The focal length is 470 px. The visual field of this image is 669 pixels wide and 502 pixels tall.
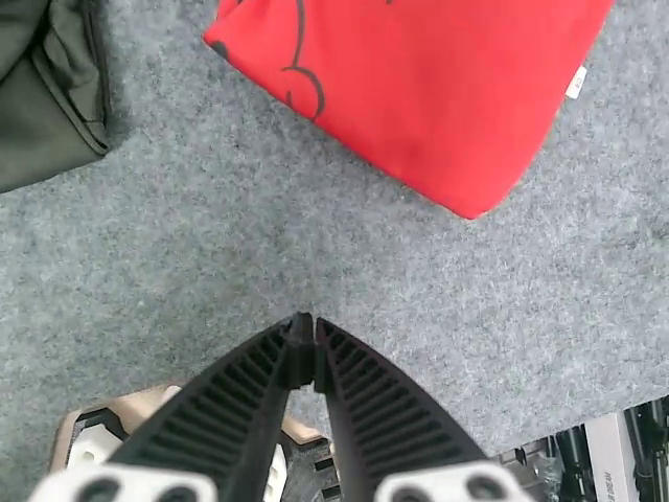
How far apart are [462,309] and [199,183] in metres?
0.15

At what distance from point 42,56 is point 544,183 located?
0.24 metres

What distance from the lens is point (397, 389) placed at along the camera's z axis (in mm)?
99

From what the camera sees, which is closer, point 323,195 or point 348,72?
point 348,72

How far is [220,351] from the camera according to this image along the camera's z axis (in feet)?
0.77

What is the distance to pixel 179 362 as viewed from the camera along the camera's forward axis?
23.1cm

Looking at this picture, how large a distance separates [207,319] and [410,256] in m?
0.11

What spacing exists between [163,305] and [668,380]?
28.8 centimetres

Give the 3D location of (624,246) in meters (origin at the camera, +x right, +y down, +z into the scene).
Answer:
(0.162, 0.000, 0.263)

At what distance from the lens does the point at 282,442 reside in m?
0.25

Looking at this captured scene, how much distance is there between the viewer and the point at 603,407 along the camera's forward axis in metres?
0.27

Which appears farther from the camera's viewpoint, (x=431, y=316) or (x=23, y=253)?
(x=431, y=316)

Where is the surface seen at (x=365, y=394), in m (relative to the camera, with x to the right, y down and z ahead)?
(0.007, 0.031, 0.098)

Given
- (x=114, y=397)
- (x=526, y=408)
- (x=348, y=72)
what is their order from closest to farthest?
(x=348, y=72) < (x=114, y=397) < (x=526, y=408)

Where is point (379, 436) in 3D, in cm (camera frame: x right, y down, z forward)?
(0.9, 3.5, 8.7)

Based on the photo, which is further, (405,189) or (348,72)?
(405,189)

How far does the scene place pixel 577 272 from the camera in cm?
26.1

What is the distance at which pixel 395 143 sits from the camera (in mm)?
206

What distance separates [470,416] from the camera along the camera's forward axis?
261 millimetres

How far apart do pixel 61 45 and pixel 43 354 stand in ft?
0.45

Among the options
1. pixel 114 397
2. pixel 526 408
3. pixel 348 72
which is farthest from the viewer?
pixel 526 408

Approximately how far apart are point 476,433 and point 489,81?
18.5cm

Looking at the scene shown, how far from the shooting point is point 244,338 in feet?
0.77
